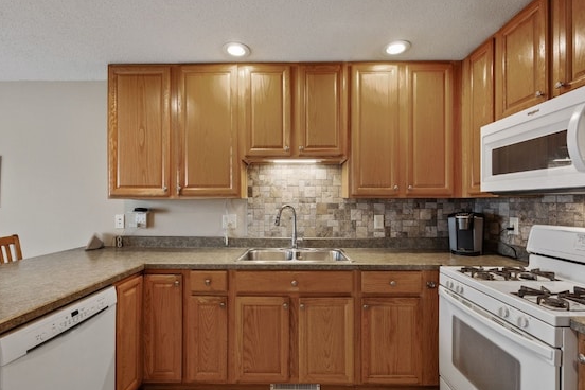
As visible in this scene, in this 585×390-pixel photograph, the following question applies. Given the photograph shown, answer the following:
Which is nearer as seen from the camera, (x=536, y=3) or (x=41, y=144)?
(x=536, y=3)

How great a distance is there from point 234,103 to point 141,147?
75 centimetres

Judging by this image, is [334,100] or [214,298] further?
[334,100]

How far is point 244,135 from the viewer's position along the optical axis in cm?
221

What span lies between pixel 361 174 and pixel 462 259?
86 cm

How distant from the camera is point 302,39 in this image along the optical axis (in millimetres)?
1945

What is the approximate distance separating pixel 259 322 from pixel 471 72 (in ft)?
7.11

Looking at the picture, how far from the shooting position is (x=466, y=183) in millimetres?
2152

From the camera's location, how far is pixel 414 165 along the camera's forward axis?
7.30ft

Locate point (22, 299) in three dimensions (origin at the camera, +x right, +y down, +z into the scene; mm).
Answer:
(-1057, 409, 1156)

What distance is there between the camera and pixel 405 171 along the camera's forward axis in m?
2.22

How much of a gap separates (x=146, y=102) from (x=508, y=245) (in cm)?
272

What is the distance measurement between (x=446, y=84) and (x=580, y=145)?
1.19m

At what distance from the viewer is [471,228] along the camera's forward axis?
2123 millimetres

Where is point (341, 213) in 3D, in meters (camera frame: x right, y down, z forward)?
(0.39, 0.15, 2.50)

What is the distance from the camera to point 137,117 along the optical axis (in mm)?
2219

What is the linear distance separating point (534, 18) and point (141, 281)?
8.55ft

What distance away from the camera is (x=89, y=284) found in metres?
1.38

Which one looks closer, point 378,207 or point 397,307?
point 397,307

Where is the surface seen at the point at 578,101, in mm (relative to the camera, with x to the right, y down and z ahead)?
(1120, -367, 1260)

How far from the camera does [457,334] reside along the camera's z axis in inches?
64.3
